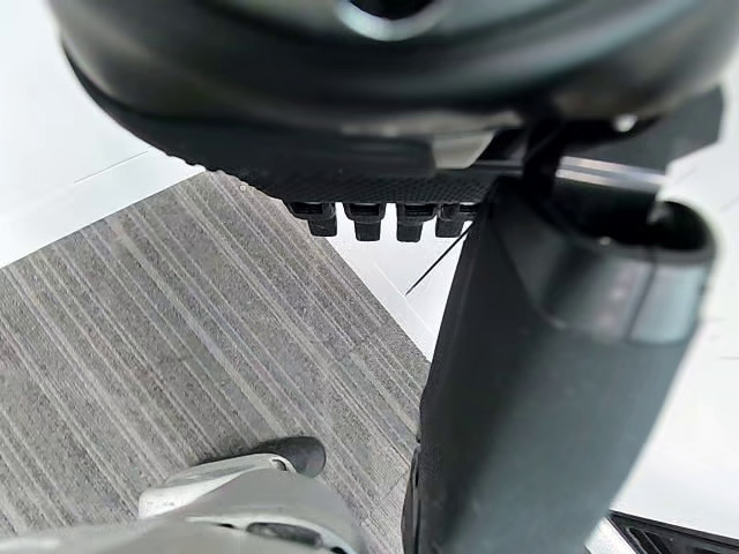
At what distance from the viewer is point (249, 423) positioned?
54.9 cm

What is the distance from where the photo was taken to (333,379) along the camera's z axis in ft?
1.980

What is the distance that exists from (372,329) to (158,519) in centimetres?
48.0

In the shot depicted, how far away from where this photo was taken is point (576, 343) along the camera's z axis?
45 millimetres

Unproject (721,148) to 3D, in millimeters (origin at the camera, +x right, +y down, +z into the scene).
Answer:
(178, -76, 180)

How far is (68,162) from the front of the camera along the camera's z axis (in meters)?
0.449

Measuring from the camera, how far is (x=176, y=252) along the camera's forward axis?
591 millimetres

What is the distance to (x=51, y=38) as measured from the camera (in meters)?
0.329

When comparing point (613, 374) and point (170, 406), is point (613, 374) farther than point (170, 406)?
No

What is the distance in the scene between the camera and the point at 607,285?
4.1 cm

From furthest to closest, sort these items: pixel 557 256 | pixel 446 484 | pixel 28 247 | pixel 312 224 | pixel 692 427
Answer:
pixel 28 247 → pixel 692 427 → pixel 312 224 → pixel 446 484 → pixel 557 256

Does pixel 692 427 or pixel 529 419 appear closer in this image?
pixel 529 419

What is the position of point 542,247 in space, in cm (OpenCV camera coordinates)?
(2.0, -0.6, 4.5)

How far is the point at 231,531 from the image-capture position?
171 mm

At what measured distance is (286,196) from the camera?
0.076 m

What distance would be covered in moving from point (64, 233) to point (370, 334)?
0.517 meters

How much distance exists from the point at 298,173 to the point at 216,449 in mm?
586

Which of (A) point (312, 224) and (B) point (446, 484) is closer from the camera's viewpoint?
(B) point (446, 484)

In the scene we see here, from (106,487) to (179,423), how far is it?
11.7 centimetres

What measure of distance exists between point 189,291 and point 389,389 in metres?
0.383

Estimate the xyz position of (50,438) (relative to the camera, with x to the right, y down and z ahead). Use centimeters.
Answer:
(-47.0, 20.4, 47.6)

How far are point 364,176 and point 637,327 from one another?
4.7 centimetres

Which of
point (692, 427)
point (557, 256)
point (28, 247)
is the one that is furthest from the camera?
point (28, 247)
